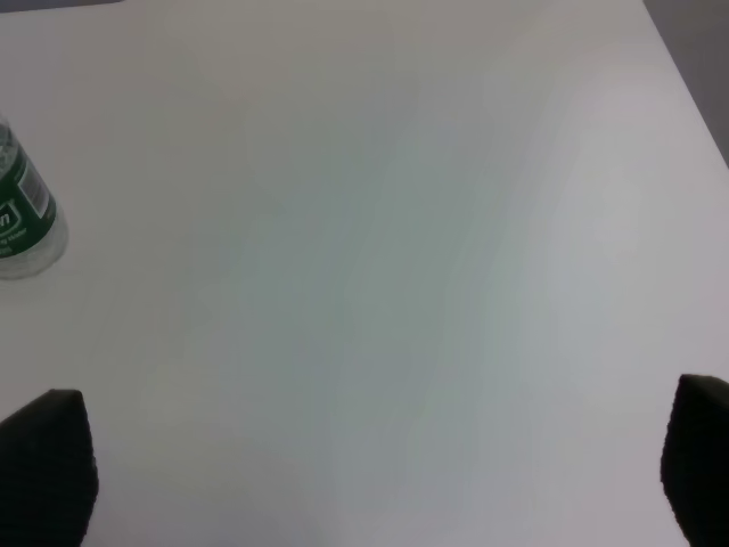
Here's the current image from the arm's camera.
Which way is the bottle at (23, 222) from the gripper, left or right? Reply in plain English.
The bottle at (23, 222) lies to the gripper's left.
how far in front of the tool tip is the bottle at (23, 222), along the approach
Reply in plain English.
The gripper's remaining advance to be level with the bottle at (23, 222) is 27.6 cm.
